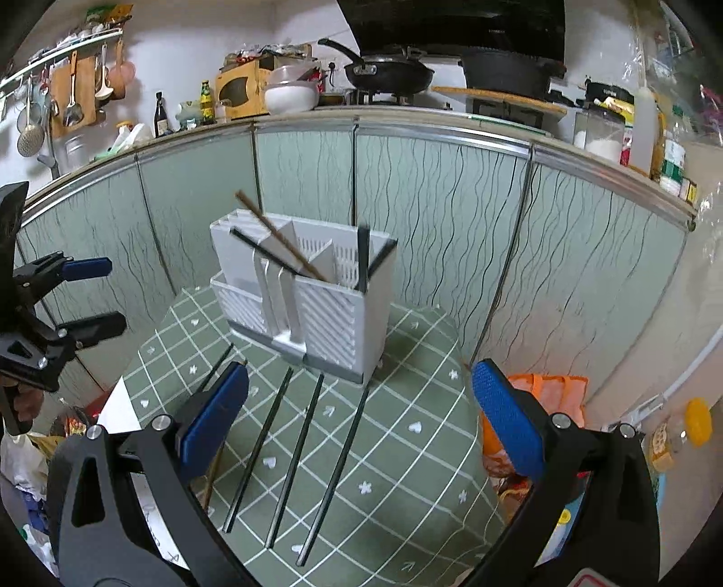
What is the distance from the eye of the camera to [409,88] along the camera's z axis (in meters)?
0.760

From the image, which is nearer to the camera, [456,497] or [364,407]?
[456,497]

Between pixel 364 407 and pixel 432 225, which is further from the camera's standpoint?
pixel 432 225

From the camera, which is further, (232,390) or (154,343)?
(154,343)

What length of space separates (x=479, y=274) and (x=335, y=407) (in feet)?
1.662

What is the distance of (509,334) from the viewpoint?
670 mm

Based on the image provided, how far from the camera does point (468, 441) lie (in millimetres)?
282

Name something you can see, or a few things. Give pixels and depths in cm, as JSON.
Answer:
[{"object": "brown chopstick", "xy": [280, 239], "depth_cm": 25.5}, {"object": "green checked tablecloth", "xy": [406, 433], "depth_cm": 30.0}]

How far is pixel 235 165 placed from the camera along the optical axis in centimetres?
86.7

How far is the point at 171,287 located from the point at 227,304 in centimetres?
64.3

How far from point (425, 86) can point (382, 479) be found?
108.9 cm

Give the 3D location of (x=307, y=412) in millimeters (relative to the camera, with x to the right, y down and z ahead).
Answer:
(-64, 155, 320)

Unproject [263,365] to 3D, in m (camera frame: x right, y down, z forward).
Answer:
(-0.140, 0.111, 0.378)

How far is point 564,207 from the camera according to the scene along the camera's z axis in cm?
44.5

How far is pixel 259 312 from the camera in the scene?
343mm

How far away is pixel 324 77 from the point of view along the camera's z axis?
114.8 cm

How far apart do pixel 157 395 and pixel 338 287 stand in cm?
32.6

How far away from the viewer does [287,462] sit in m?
0.264
